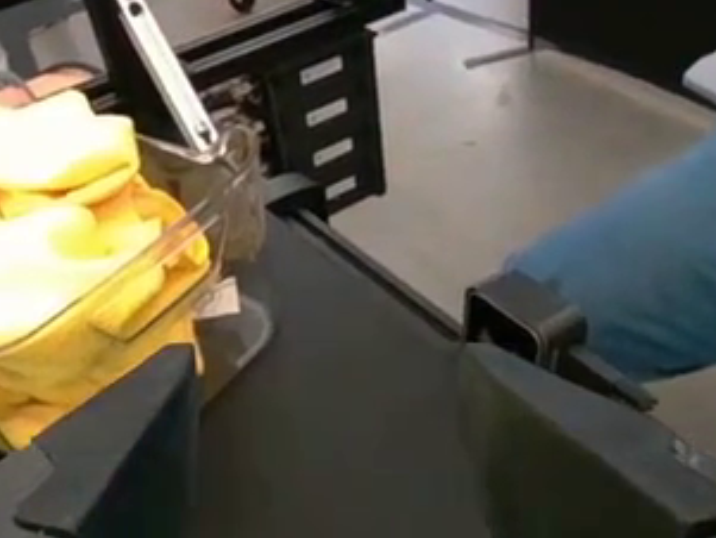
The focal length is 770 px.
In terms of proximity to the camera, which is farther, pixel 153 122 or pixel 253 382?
pixel 153 122

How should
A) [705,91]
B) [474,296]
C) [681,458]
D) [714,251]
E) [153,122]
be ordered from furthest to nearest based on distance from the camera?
[705,91] → [714,251] → [153,122] → [474,296] → [681,458]

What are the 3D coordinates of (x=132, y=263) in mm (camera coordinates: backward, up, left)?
(-288, 2, 87)

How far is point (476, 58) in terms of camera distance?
2.582 m

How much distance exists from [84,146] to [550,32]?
2.375 m

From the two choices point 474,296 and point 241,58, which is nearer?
point 474,296

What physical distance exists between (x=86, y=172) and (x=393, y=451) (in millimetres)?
186

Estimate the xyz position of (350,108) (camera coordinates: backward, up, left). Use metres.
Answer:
(-0.754, 0.156, 0.009)

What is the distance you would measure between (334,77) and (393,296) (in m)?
0.368

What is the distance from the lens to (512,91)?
93.23 inches

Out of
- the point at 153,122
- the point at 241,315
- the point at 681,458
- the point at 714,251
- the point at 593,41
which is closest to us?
the point at 681,458

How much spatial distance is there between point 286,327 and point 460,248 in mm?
1413

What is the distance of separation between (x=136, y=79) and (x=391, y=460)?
405 mm

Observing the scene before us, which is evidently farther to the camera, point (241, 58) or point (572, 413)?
point (241, 58)

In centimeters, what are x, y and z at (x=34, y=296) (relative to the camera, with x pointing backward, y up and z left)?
(-27.1, -1.0, 11.9)

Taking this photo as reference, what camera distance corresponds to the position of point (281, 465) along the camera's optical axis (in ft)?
1.105

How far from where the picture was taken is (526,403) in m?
0.089

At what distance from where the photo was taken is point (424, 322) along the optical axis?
15.69 inches

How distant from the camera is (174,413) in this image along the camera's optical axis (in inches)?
3.33

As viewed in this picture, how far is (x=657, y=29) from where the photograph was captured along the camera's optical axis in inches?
84.45

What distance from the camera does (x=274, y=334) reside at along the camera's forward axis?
40.3cm

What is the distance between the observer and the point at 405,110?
7.736 ft

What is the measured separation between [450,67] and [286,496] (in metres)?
2.366
